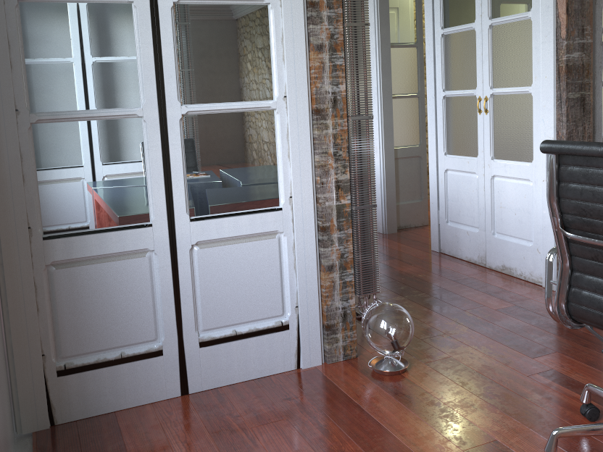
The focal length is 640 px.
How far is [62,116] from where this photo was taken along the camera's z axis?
233cm

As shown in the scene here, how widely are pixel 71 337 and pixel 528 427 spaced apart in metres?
1.71

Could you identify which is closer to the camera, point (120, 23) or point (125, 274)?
point (120, 23)

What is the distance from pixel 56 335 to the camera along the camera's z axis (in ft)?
8.10

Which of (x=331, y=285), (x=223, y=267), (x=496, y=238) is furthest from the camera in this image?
(x=496, y=238)

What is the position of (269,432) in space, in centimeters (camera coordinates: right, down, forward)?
(-12, 74, 236)

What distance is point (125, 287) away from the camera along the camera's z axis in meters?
2.54

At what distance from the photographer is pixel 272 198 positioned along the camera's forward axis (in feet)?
8.95

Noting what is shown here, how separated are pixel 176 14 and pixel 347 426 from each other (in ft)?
5.51

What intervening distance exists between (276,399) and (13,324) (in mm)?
1034

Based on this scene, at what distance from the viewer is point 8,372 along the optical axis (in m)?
2.49

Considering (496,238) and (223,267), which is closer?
(223,267)

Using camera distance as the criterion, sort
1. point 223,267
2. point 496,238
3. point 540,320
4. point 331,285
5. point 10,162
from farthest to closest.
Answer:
point 496,238, point 540,320, point 331,285, point 223,267, point 10,162

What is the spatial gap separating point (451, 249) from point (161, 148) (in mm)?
2737

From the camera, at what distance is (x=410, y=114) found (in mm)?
5539

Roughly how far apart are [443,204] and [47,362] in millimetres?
3036

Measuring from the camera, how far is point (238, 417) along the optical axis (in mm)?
2488

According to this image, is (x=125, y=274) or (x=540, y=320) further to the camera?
(x=540, y=320)

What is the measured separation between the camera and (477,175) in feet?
14.1

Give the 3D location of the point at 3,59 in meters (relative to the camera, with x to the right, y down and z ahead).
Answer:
(-1.04, -0.58, 2.21)

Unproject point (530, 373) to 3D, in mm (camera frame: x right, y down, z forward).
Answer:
(952, 611, 2717)

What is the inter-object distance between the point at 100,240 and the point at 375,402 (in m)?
1.23

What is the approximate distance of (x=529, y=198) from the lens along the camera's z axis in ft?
12.7
